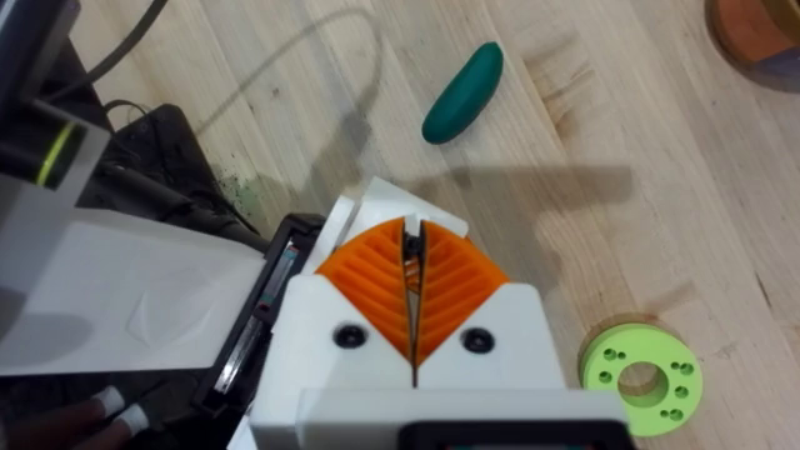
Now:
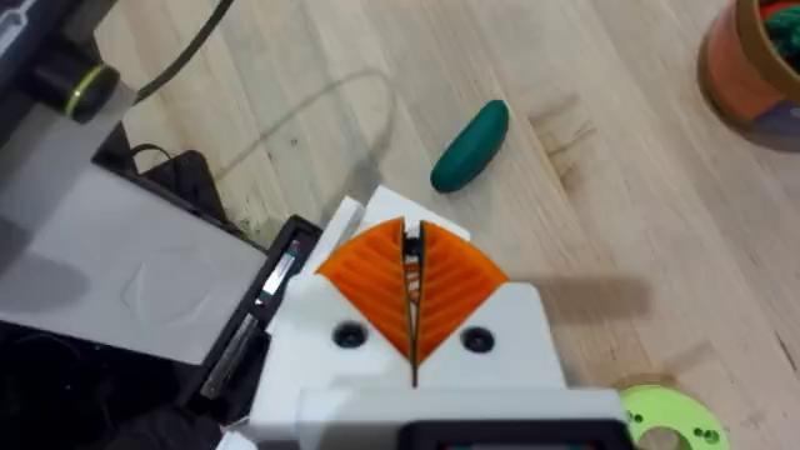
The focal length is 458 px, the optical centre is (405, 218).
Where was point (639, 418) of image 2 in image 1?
[622, 354]
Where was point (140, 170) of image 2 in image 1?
[116, 128]
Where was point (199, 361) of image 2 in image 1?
[209, 364]
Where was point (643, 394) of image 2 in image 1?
[626, 333]
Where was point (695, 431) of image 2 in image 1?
[672, 365]
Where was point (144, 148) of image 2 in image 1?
[116, 104]
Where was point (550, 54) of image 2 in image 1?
out of view
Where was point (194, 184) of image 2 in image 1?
[175, 142]
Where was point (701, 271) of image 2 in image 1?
[690, 216]
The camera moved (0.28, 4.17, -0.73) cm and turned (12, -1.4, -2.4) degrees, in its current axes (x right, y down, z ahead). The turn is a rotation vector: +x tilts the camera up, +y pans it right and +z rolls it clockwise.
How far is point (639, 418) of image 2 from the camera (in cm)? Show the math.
Same point in image 1: (622, 354)
Lens distortion: small
Corrected for the turn = (622, 354) rotated by (-12, 1.4, 2.4) degrees = (649, 480)
Disparity in y = 480 − 418 = 62 px
Pixels from centre = 480 − 218 = 262 px
Depth = (focal length × move down − pixels from centre × move ahead) ÷ disparity = (458 × 4.17 − 262 × (-0.73)) ÷ 62 = (1909.86 − (-191.26)) ÷ 62 = 2101.12 ÷ 62 = 33.9 cm
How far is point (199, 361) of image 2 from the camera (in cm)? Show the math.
Same point in image 1: (209, 364)
Lens distortion: small
Corrected for the turn = (209, 364) rotated by (-12, 1.4, 2.4) degrees = (196, 467)
Disparity in y = 467 − 361 = 106 px
Pixels from centre = 467 − 218 = 249 px
Depth = (focal length × move down − pixels from centre × move ahead) ÷ disparity = (458 × 4.17 − 249 × (-0.73)) ÷ 106 = (1909.86 − (-181.77)) ÷ 106 = 2091.63 ÷ 106 = 19.7 cm
